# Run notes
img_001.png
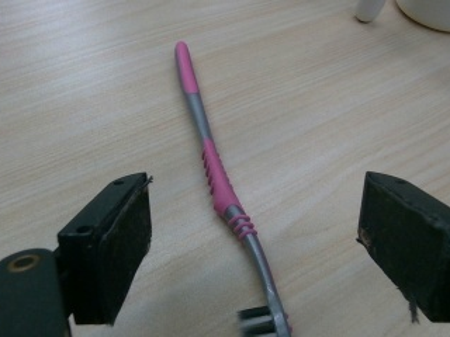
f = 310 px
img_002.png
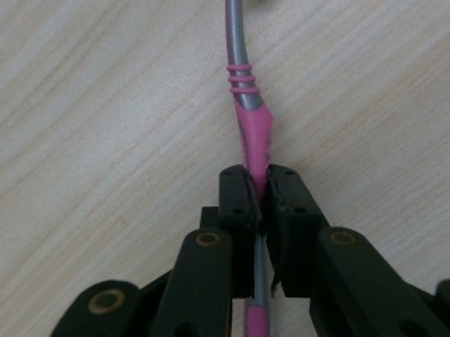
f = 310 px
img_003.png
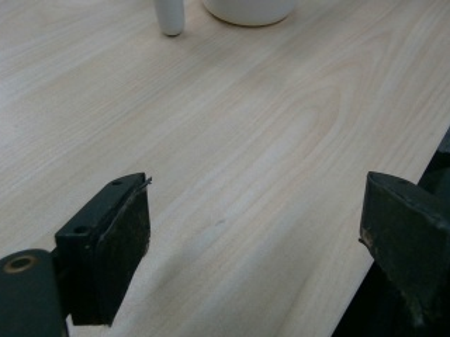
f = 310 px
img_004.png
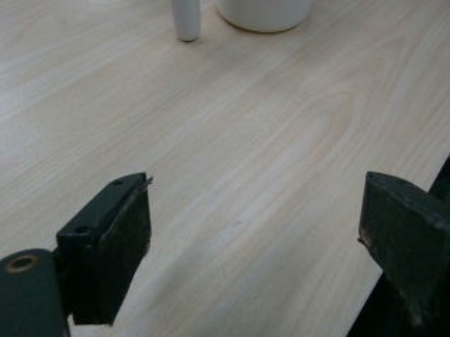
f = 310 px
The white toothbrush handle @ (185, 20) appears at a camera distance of 7.6 inches.
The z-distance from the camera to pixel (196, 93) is 7.1 inches.
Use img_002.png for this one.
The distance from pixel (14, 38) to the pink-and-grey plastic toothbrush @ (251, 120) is 4.0 inches.
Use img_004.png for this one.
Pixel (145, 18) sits 8.9 inches from the camera.
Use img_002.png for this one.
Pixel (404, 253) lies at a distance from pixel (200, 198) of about 3.1 inches.
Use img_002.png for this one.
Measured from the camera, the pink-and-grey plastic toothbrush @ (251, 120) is 3.4 inches away.
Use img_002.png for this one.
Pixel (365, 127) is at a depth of 4.2 inches.
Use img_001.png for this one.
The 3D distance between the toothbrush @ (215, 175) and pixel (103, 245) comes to 3.2 inches.
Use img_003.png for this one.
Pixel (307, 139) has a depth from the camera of 6.2 inches.
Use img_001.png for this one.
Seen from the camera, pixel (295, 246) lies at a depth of 5.2 inches.
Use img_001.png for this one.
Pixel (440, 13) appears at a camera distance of 8.2 inches.
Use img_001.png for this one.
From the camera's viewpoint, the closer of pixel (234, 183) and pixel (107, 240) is pixel (107, 240).
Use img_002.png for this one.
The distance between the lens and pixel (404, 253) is 4.4 inches.
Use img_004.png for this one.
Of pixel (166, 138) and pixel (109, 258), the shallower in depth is pixel (109, 258).
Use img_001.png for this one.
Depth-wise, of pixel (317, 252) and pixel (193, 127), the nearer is pixel (317, 252).
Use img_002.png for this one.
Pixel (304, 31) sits 4.2 inches from the camera.
